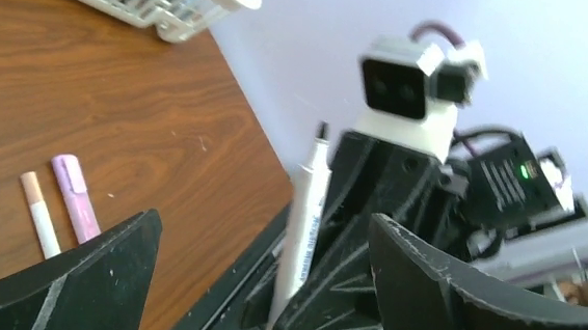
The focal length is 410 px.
Question: Which of the pink pen at (65, 164) or the white pen at (313, 176) does not have the other one to its right, from the camera's view? Format: JSON
Answer: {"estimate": "the white pen"}

Question: To tow the pink pen at (65, 164) over to the white pen at (313, 176), which way should the robot drag it, left or right? Format: JSON
Answer: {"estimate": "right"}

Question: Suppose one were moved onto the camera's line of sight to the other, both keeping their distances. Which of the white pen at (313, 176) or the pink pen at (65, 164) would be blocked? Format: JSON
Answer: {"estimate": "the pink pen"}

Question: Suppose a radar at the camera lens pinged once. Would the echo off the white pen at (313, 176) arrive after the echo off the pink pen at (65, 164)? Format: JSON
Answer: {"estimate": "no"}

